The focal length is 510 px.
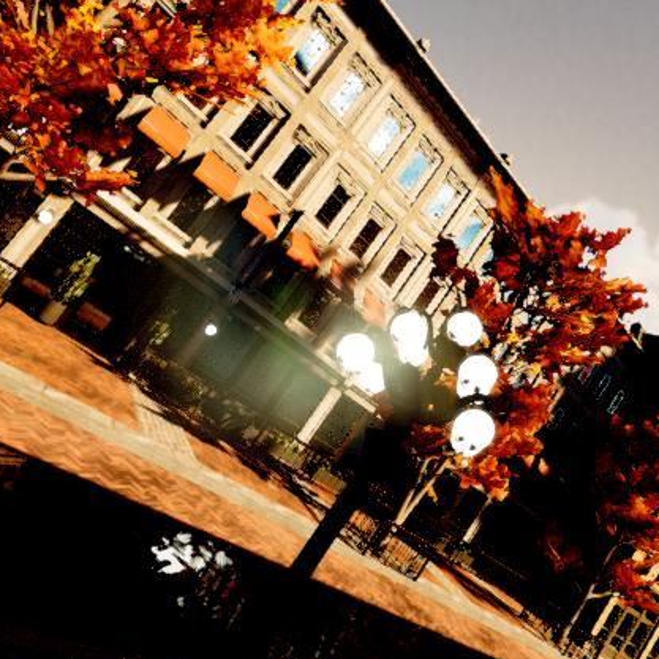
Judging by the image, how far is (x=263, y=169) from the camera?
15776 millimetres

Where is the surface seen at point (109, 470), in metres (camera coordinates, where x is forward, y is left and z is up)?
(7.79, 3.27, -2.13)

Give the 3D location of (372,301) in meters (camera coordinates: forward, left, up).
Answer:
(17.82, -1.56, 0.97)

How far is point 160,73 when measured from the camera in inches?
377

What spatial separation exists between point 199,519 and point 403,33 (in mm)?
15397

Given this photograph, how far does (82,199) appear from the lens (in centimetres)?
1405

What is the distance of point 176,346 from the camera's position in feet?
51.5

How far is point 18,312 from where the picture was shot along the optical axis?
1309cm

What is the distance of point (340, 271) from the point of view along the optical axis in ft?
56.5

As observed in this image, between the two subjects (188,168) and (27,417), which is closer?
(27,417)

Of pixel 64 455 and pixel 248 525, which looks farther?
pixel 248 525

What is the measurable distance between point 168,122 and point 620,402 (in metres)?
24.2

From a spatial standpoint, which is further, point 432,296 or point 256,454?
point 432,296

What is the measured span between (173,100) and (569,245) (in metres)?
11.6

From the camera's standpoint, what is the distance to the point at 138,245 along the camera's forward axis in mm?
14772

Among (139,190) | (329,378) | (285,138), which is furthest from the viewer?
(329,378)

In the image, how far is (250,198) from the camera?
50.6 feet

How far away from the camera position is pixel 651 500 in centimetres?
1588

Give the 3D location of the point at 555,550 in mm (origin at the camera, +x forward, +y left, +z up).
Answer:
(17708, -8374, -8188)

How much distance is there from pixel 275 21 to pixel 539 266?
909 cm

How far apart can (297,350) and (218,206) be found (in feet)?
16.8

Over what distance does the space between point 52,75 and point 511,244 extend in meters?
10.8

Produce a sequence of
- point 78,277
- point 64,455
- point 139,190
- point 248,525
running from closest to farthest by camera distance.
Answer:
point 64,455
point 248,525
point 78,277
point 139,190
